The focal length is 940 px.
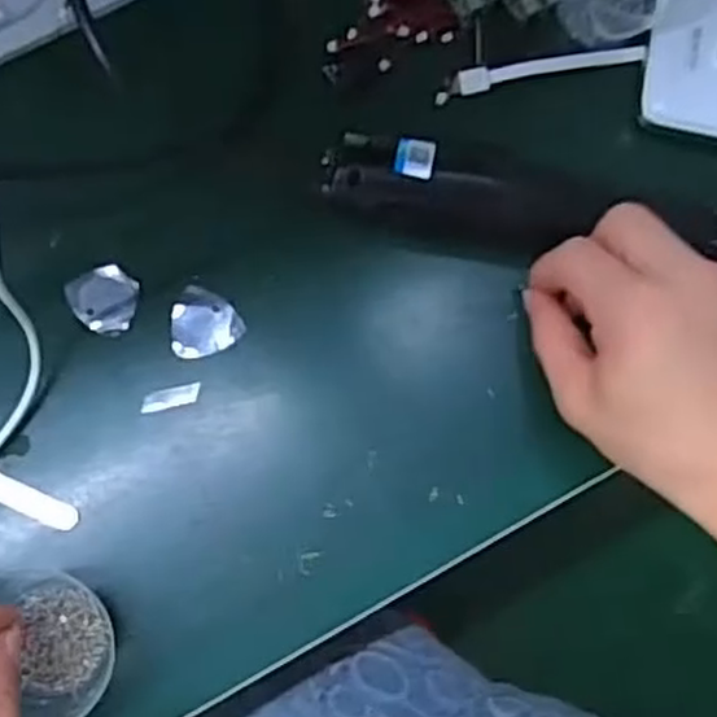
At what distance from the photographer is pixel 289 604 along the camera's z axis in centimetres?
40.8

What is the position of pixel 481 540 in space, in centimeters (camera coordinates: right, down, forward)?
(5.6, 8.2, 41.9)

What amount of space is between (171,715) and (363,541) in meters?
0.113

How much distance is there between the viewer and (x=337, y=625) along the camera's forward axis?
1.348 feet

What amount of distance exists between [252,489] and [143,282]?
0.106m

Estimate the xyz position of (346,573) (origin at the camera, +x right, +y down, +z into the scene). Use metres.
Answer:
(-0.005, 0.097, 0.413)

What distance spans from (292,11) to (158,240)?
0.123 metres

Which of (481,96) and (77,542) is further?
(481,96)

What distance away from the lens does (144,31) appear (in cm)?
44.2

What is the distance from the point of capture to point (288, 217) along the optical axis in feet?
1.456

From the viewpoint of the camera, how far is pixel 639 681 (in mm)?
1046

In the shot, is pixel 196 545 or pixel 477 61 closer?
pixel 196 545

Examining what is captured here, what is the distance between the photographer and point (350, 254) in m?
0.441

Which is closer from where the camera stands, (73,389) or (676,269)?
(676,269)

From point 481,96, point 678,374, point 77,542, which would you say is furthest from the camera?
point 481,96

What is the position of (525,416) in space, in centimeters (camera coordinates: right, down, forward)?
(7.6, 2.7, 42.8)

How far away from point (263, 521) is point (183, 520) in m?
0.036

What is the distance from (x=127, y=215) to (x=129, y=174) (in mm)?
18

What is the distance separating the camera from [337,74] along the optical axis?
0.451m

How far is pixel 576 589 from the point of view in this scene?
1.090 meters

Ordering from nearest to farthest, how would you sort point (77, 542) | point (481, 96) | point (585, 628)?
point (77, 542) → point (481, 96) → point (585, 628)

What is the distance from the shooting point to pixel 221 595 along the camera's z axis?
1.335ft

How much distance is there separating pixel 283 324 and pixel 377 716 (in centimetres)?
25.2
